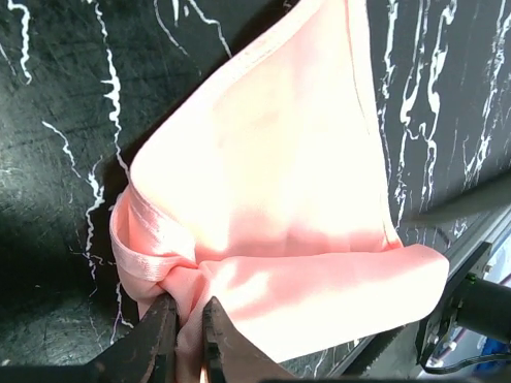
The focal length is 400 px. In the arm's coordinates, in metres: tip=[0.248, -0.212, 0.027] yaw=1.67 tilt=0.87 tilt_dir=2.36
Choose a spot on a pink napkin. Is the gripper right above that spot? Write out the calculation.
Pink napkin: pixel (252, 205)
Spot straight below the gripper: (161, 287)
Error right in the picture ≈ 0.051 m
Error up in the picture ≈ 0.026 m
Picture right, in the arm's axes = (cos(yaw), sin(yaw)) = (cos(1.67), sin(1.67)) = (-0.099, 0.995)
Picture up, in the arm's axes = (-sin(yaw), cos(yaw)) = (-0.995, -0.099)
Move = error right × picture right + error up × picture up = 0.051 × (-0.099, 0.995) + 0.026 × (-0.995, -0.099) = (-0.031, 0.048) m
Target = tip + move = (0.248, -0.212) + (-0.031, 0.048) = (0.217, -0.164) m
Distance to move = √((-0.031)² + 0.048²) = 0.057 m
Lined up (within 0.02 m)? 0.057 ≥ 0.02, so no
